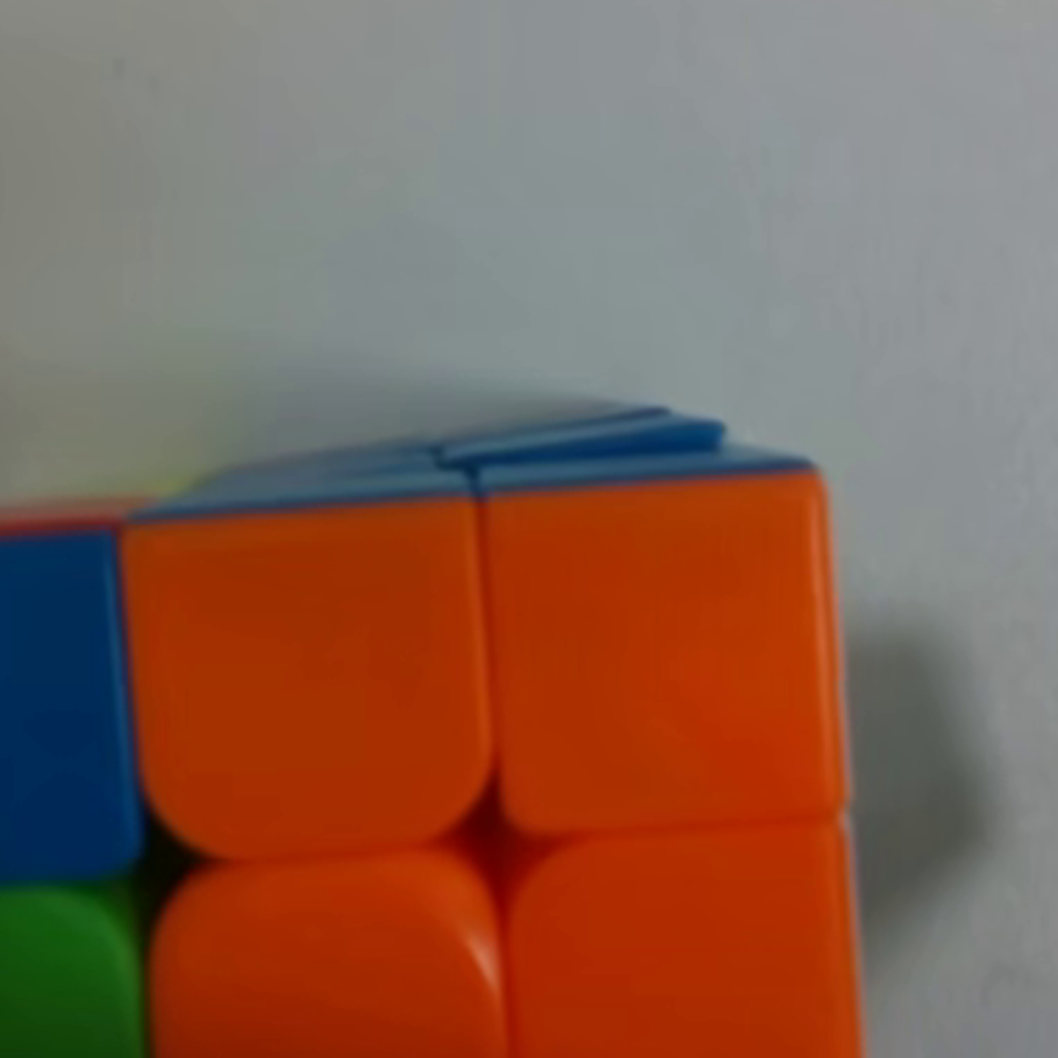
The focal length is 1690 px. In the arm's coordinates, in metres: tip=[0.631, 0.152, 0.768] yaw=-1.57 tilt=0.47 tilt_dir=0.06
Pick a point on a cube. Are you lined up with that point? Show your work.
Cube: pixel (484, 740)
Going straight down, the gripper lands at: (515, 855)
Offset right in the picture: about -0.002 m
Offset up in the picture: about 0.011 m
Picture right, in the arm's axes = (cos(yaw), sin(yaw)) = (cos(-1.57), sin(-1.57)) = (0.001, -1.000)
Picture up, in the arm's axes = (-sin(yaw), cos(yaw)) = (1.000, 0.001)
Move = offset right * picture right + offset up * picture up = -0.002 * (0.001, -1.000) + 0.011 * (1.000, 0.001) = (0.011, 0.002) m
Goal = tip + move = (0.631, 0.152) + (0.011, 0.002) = (0.642, 0.154) m
Length of the move = sqrt(0.011^2 + 0.002^2) = 0.011 m
Lined up (within 0.02 m)? 0.011 < 0.02, so yes
